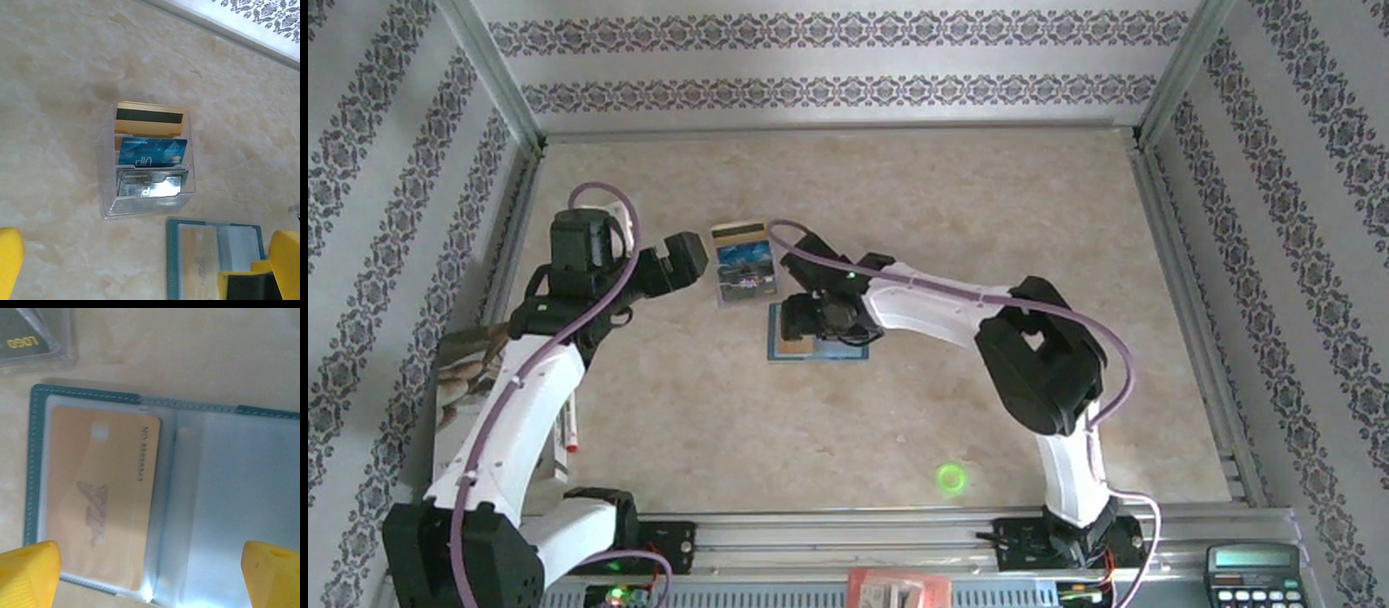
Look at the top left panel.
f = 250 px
Is the pointing axis of your fingers within 2 cm of the blue card at (152, 151)? Yes or no?
No
Let me know the depth of the gold card at (149, 117). Measure in centimeters.
Approximately 28.5 cm
Along the gripper's forward direction, how far do the fingertips have left to the dark card at (151, 185) in centimeters?
Approximately 17.0 cm
How far does the TCP still need to travel forward to reach the level of the blue card at (152, 151) in centimeters?
Approximately 18.9 cm
